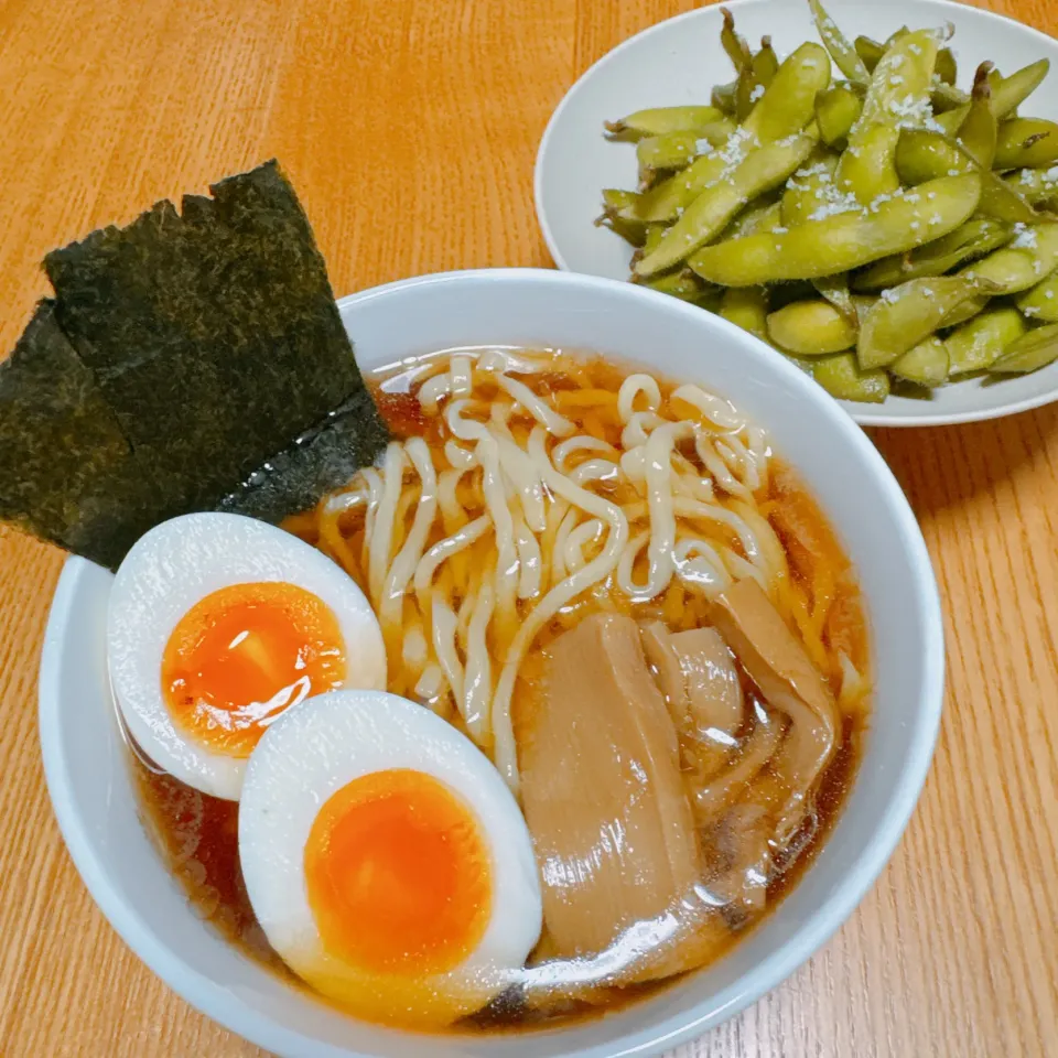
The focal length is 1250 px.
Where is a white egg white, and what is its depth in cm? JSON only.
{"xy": [292, 813], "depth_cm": 20.1}
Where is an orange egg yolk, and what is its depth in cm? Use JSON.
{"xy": [398, 875], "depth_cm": 20.1}
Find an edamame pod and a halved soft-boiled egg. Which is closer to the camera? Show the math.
Edamame pod: pixel (842, 237), depth ≈ 25.5 cm
Halved soft-boiled egg: pixel (388, 860), depth ≈ 20.2 cm
Depths: 20.2 < 25.5
Answer: halved soft-boiled egg
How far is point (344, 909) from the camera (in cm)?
20.0
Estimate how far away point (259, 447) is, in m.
0.236
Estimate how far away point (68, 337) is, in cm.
19.8
